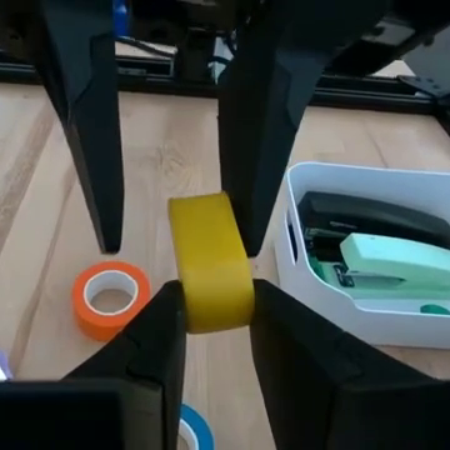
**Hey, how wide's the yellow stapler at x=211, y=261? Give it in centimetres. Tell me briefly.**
Best guess: 1.7 centimetres.

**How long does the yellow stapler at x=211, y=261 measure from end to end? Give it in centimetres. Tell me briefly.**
Estimated 3.6 centimetres.

